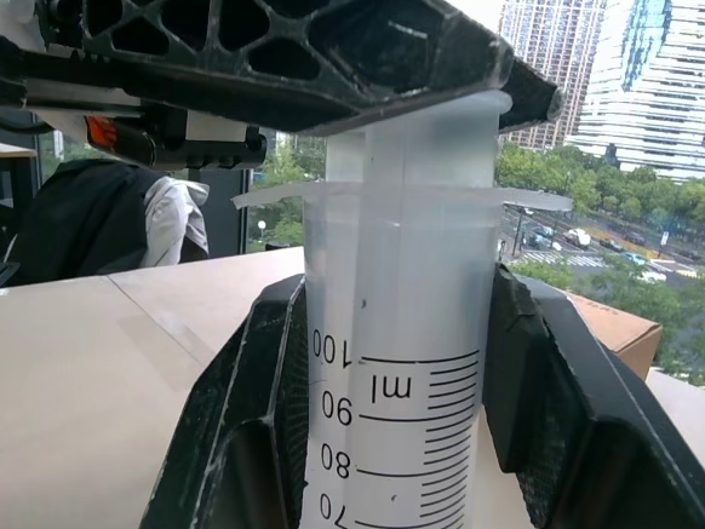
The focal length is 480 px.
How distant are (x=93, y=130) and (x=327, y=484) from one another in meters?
0.097

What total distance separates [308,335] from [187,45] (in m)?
0.051

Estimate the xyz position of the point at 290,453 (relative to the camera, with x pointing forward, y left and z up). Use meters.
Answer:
(0.068, 0.009, -0.027)

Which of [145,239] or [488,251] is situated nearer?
[488,251]

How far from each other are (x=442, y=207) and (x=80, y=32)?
0.073m

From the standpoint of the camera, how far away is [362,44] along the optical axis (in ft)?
0.208

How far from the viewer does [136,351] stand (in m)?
0.402

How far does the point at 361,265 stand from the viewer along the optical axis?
0.077 metres

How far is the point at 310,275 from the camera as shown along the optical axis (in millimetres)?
84

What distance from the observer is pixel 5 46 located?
0.258 feet

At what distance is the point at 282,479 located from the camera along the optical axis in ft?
0.211

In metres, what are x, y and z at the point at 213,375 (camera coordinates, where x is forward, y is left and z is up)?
(0.067, 0.020, -0.016)

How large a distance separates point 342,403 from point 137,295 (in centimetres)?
49.4

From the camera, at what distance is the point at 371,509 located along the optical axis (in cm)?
8.5

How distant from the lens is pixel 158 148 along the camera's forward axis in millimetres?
112

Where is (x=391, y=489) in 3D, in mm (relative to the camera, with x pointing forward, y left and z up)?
(84, -7, -39)

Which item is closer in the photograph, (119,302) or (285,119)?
(285,119)

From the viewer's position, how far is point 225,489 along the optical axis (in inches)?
2.20

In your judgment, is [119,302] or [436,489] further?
[119,302]

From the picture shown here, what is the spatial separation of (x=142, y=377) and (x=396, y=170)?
13.90 inches

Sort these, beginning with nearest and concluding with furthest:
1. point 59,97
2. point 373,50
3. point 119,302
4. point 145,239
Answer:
point 373,50 < point 59,97 < point 119,302 < point 145,239

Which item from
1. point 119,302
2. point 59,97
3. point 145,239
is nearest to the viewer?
point 59,97
